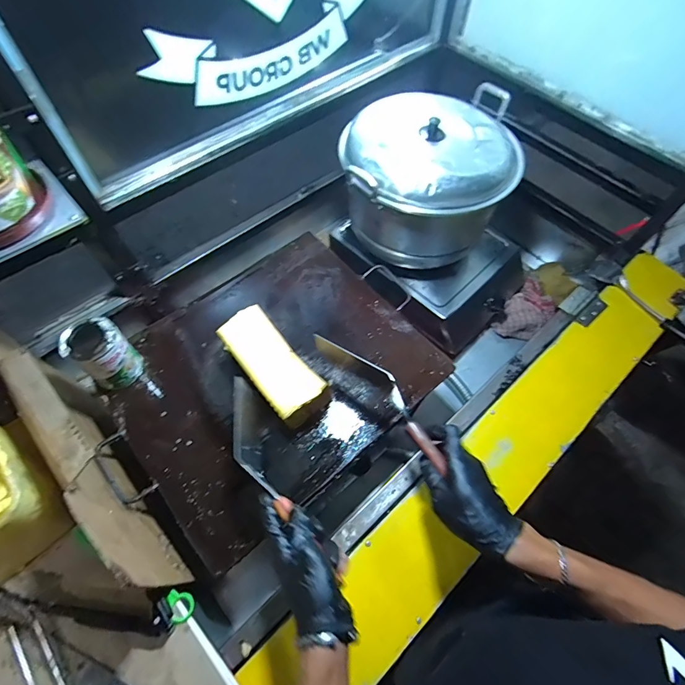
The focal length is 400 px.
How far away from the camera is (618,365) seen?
2.290 ft

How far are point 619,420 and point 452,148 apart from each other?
58.45 inches

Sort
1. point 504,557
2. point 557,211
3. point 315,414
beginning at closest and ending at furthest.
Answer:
point 504,557 → point 315,414 → point 557,211

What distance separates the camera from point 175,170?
639 mm

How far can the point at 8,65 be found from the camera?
1.401 feet

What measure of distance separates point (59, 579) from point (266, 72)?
79.6 centimetres

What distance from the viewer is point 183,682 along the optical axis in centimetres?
45.7

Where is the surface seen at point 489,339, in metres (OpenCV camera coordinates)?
(0.335, -0.008, 0.904)

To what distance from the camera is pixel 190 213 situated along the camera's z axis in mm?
2109

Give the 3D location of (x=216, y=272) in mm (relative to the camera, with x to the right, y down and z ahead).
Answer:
(-283, -158, 892)

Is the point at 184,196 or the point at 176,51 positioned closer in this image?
the point at 176,51

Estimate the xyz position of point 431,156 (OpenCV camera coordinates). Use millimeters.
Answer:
(153, -317, 676)

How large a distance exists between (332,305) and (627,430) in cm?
154.0

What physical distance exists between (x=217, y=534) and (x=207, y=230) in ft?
6.436

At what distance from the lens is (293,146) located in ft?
6.528

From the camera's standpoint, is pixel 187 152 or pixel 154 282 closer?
pixel 187 152

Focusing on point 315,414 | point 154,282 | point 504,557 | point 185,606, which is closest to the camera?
point 504,557

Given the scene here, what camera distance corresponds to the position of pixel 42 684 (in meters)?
0.449

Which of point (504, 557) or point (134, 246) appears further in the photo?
point (134, 246)

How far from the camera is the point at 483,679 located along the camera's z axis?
30.1cm

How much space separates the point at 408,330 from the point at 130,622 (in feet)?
1.870

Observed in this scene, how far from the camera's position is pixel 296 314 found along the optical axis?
727 mm

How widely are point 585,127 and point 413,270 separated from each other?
1.366 feet
